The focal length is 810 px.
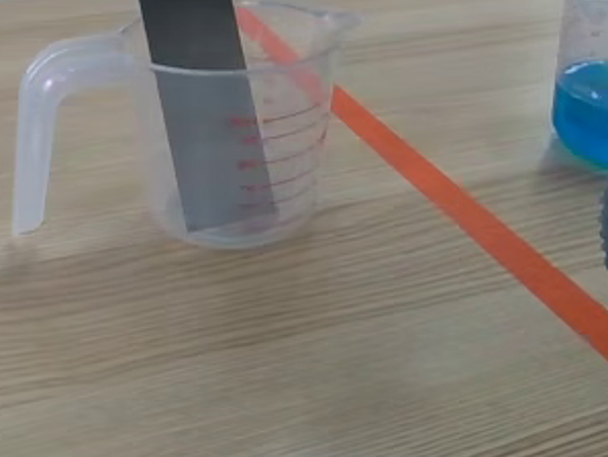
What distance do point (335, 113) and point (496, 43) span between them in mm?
167

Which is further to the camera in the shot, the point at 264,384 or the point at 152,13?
the point at 152,13

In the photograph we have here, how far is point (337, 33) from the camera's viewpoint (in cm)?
32.2

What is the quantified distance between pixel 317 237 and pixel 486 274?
2.81 inches

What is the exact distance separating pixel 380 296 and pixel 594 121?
0.161m

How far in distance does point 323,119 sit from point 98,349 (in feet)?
0.411

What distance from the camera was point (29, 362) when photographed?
277 mm

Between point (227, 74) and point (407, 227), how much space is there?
0.123 m

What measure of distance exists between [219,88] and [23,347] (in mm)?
117

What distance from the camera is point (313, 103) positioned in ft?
1.008

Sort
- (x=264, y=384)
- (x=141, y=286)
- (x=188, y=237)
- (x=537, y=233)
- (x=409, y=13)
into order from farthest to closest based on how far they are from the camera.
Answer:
1. (x=409, y=13)
2. (x=537, y=233)
3. (x=188, y=237)
4. (x=141, y=286)
5. (x=264, y=384)

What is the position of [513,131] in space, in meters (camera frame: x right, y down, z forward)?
(0.113, -0.054, 0.453)

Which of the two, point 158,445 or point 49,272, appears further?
point 49,272

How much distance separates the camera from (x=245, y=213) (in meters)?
0.329

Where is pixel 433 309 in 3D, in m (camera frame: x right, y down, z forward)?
(0.048, 0.030, 0.317)

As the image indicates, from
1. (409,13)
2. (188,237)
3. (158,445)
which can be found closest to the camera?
(158,445)

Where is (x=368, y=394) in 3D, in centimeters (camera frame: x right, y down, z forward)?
(2.0, 5.5, 27.5)

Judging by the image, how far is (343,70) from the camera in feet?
1.711

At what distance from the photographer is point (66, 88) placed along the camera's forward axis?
0.302m

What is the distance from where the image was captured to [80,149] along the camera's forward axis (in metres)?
0.415

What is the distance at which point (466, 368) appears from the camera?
290mm

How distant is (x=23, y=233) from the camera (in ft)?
1.127
